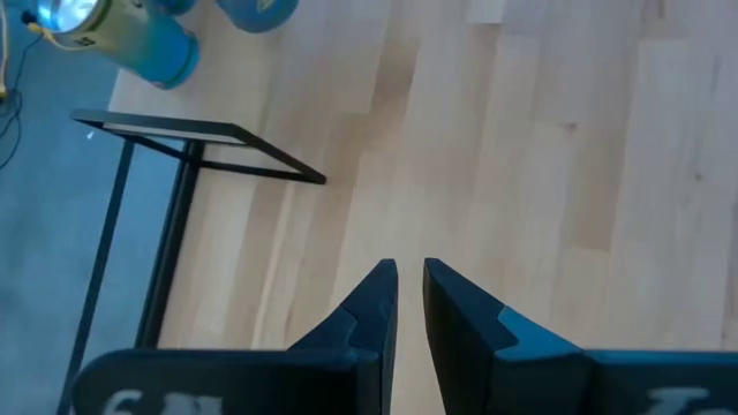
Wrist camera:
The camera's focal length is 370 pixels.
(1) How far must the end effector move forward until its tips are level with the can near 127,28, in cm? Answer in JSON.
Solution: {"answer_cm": 24.1}
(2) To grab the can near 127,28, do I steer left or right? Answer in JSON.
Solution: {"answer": "left"}
